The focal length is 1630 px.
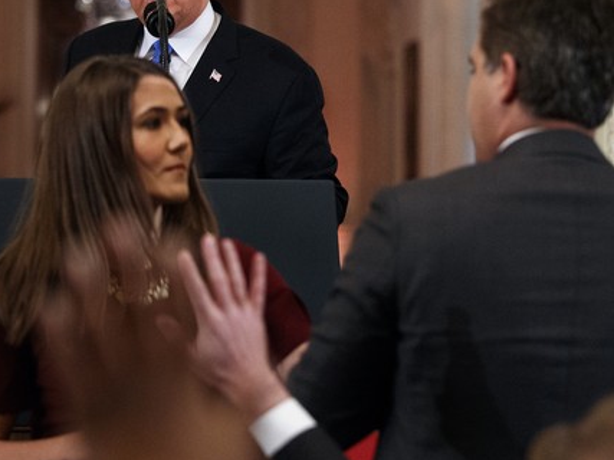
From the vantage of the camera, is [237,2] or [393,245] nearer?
[393,245]

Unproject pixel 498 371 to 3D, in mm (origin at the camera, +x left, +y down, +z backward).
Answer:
(-281, 208, -2399)

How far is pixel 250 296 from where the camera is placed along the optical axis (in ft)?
7.01

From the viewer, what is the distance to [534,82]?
245 centimetres

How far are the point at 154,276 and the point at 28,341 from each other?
0.81ft

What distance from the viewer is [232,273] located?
211cm

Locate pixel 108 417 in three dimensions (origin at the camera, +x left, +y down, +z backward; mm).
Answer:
(169, 160, -1394)

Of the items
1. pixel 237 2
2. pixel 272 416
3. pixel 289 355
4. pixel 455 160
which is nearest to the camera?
pixel 272 416

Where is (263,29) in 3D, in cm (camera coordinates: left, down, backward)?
(46, -213, -1730)

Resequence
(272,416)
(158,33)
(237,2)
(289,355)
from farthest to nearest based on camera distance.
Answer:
(237,2)
(158,33)
(289,355)
(272,416)

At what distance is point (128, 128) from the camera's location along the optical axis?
9.48 ft

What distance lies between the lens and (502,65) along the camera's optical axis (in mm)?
2463

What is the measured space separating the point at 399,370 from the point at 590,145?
448 millimetres

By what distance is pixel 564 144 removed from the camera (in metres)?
2.45

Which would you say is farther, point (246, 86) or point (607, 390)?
point (246, 86)

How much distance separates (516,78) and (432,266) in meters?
0.32

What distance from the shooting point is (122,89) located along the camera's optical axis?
9.59 feet

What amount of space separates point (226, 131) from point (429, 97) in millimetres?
9938

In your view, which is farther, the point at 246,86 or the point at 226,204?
the point at 246,86

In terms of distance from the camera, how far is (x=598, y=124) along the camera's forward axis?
2.51 metres

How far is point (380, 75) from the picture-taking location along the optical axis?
17.3 meters

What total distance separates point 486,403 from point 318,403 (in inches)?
9.8

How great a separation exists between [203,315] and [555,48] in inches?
28.4
